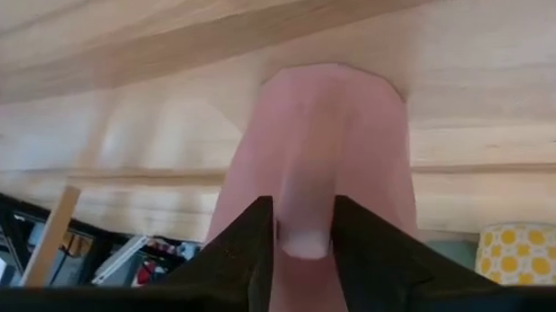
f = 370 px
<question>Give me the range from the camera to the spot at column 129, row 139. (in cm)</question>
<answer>About 26.8 centimeters</answer>
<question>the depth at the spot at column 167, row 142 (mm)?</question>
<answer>About 260 millimeters</answer>
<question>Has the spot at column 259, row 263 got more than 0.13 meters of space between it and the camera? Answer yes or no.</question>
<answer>No</answer>
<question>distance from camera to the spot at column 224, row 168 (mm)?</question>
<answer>About 287 millimeters</answer>
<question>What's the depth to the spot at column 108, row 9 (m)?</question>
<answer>About 0.146 meters</answer>
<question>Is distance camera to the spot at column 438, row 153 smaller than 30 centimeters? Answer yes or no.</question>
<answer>Yes</answer>
